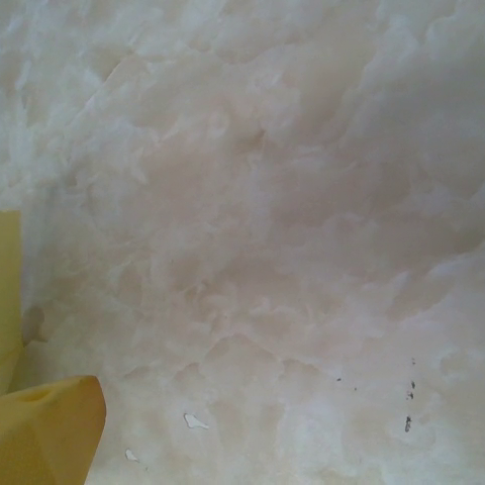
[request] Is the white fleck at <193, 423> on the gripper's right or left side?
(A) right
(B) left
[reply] B
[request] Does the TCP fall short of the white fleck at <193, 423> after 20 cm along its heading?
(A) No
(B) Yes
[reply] A
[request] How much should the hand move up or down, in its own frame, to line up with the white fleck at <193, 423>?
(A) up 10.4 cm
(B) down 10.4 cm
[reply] B
